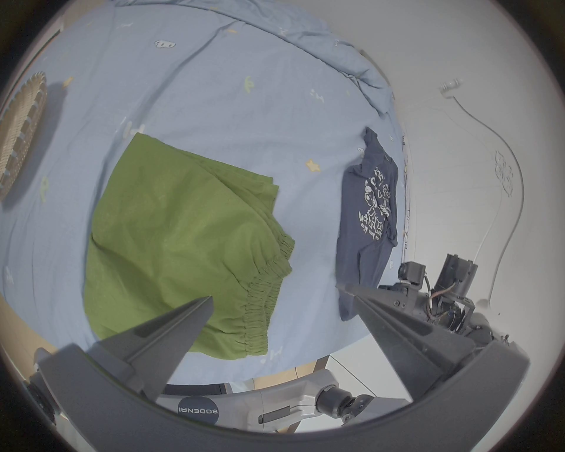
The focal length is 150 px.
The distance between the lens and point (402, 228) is 59.9 cm.
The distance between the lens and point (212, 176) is 17.4 cm.
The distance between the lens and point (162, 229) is 15.9 cm.
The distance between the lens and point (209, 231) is 17.7 cm.
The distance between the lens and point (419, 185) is 62.4 cm.
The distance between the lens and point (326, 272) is 32.3 cm.
